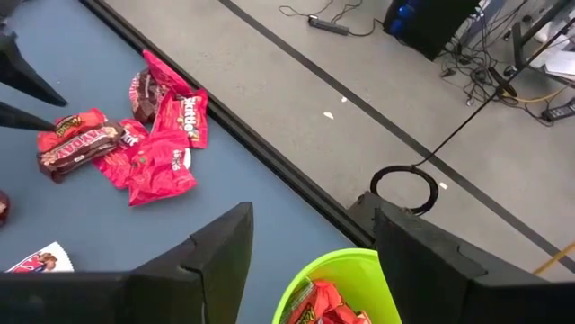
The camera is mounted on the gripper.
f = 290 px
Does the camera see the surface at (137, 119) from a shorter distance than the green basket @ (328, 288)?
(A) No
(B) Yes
A
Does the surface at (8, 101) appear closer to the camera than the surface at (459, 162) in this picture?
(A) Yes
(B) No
A
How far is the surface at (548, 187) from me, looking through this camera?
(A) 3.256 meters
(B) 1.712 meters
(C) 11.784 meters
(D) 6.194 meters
B
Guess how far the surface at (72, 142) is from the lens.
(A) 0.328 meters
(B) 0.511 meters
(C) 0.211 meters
A
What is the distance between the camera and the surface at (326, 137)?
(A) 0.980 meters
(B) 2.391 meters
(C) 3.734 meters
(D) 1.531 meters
D
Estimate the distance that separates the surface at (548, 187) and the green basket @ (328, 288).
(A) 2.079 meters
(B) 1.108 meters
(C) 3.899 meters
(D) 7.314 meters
A
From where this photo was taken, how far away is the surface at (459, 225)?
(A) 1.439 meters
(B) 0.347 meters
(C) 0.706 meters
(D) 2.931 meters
A
